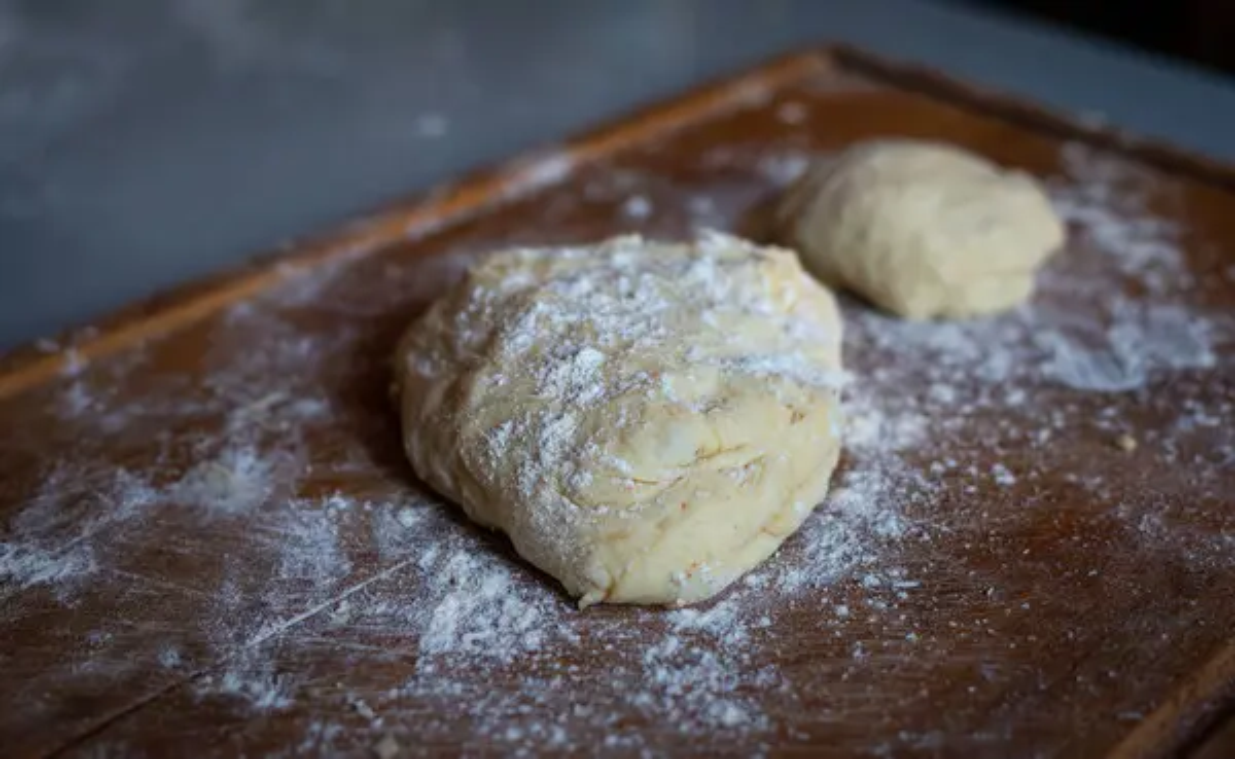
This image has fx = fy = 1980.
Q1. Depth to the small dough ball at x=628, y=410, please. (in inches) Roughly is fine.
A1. 21

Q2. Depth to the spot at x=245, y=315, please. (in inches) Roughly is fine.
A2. 25

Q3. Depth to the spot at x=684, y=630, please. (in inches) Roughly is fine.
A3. 20

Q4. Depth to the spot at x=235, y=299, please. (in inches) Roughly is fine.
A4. 25

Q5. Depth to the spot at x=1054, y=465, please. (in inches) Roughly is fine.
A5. 22

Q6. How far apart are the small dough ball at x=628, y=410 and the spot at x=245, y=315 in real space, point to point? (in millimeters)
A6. 166

